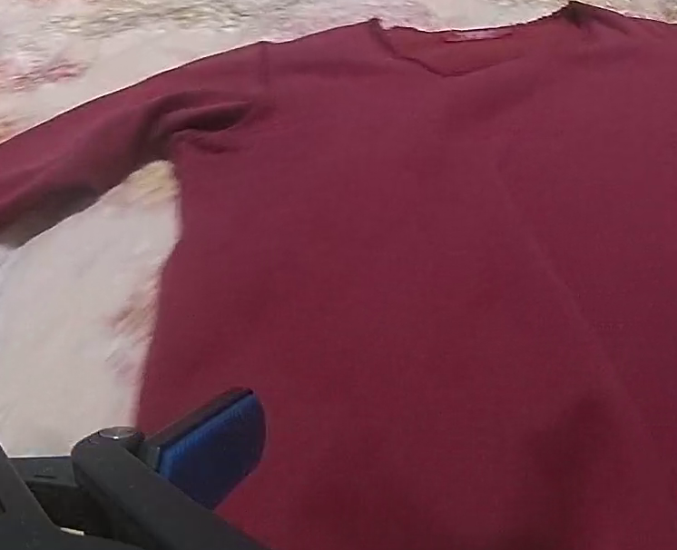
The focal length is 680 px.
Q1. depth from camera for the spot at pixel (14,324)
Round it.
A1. 31 centimeters

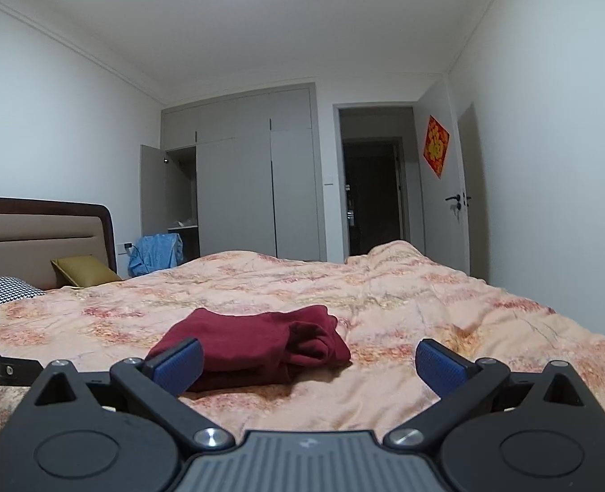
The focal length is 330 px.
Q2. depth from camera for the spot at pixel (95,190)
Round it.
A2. 244 centimeters

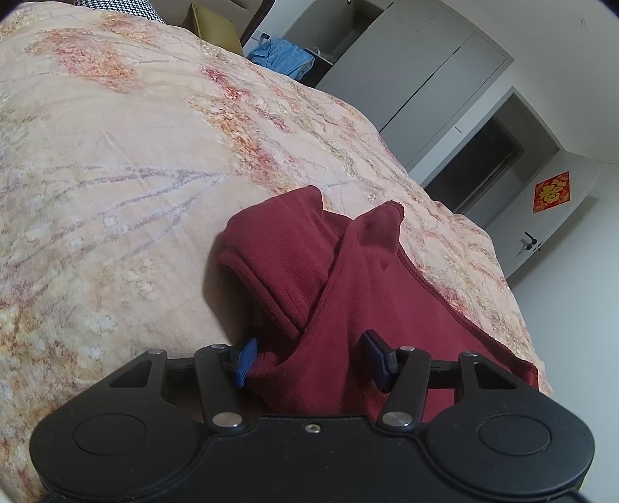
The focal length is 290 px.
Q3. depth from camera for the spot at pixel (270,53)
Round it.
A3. 206 centimeters

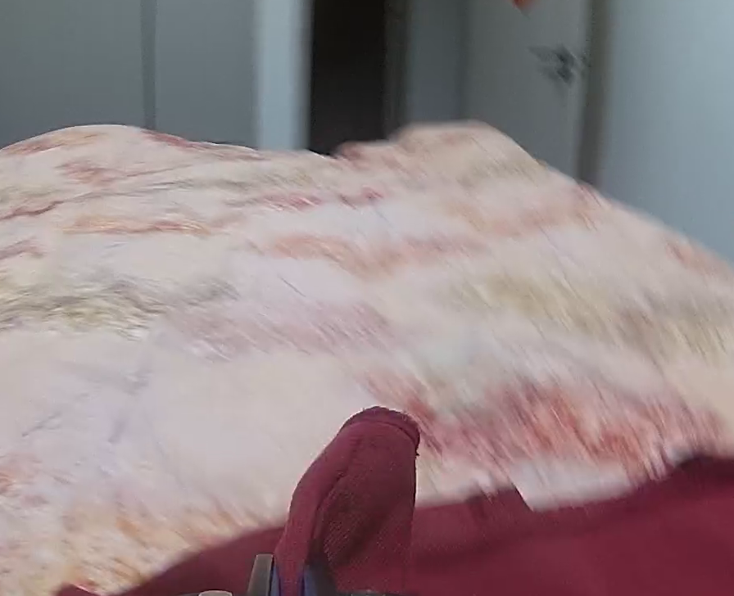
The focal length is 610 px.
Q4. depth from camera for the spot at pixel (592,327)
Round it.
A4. 53 centimeters

